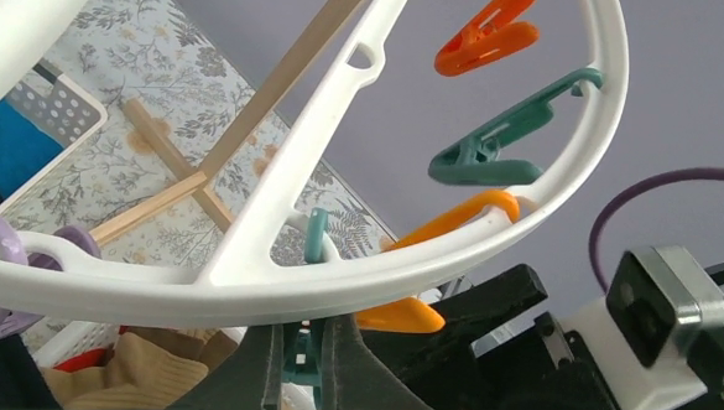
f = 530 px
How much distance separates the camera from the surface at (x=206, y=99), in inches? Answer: ~30.3in
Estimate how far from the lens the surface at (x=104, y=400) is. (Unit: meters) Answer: ~0.384m
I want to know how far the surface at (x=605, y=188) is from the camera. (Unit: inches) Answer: ~30.8in
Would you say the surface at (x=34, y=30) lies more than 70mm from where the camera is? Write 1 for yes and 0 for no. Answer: 1
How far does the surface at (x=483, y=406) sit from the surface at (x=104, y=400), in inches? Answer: ~11.3in
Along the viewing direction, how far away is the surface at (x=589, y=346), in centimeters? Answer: ~25.3cm
